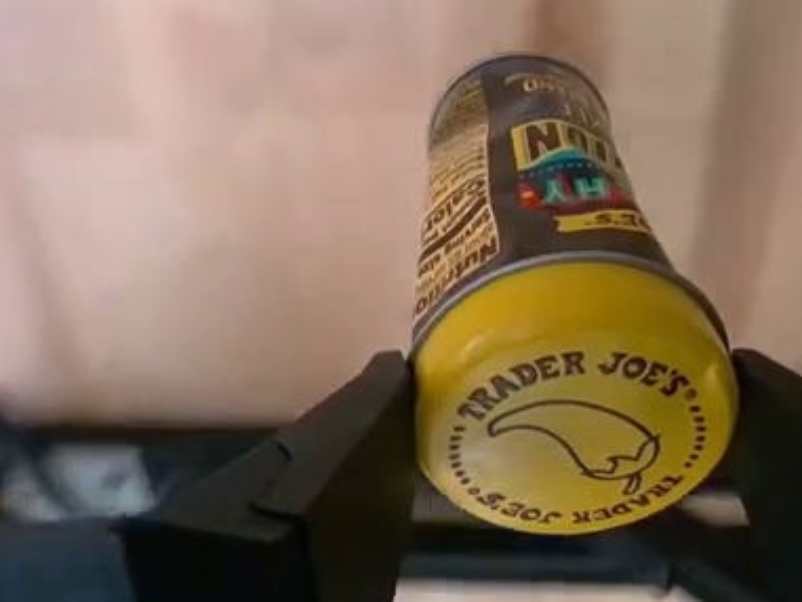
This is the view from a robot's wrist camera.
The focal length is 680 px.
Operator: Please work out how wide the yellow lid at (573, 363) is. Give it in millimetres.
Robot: 41 millimetres
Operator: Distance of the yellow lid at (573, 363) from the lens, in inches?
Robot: 3.3 inches
